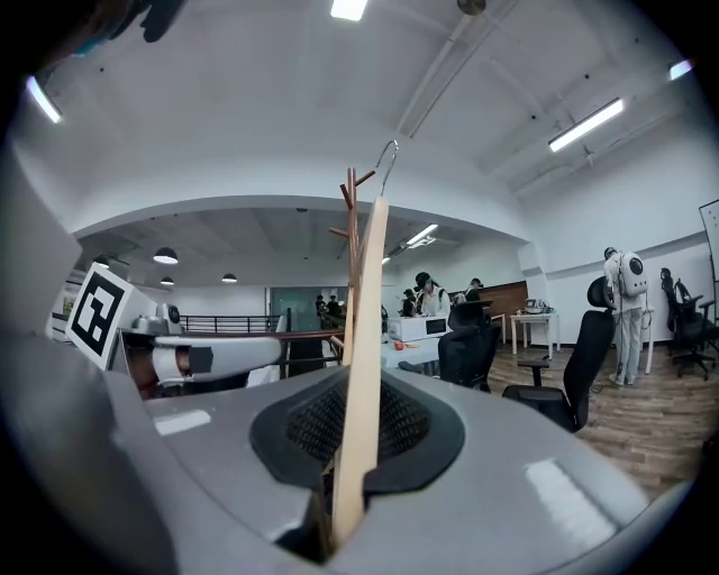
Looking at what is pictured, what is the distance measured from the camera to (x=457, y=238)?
4.527m

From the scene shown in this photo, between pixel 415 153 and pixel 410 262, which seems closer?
pixel 415 153

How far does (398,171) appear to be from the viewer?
5.562 ft

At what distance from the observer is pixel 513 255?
2.930 m

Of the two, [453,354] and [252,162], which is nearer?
[453,354]

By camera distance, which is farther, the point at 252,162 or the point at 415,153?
the point at 415,153

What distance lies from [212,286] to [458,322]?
828.3 centimetres

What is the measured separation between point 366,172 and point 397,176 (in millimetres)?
354

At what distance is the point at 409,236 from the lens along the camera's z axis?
16.949ft

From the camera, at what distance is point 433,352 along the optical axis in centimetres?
136.7

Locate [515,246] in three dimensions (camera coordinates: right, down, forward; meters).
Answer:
(3.255, -0.794, 2.869)

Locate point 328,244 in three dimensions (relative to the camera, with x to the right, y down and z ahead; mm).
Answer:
(-1286, -1439, 6033)

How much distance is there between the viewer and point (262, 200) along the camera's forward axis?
4.245ft

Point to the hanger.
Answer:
(365, 338)

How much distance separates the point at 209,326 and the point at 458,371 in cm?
846.7

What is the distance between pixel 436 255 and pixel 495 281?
2.320 meters

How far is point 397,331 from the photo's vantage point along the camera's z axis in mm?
1823

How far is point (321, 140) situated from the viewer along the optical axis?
1.501 m
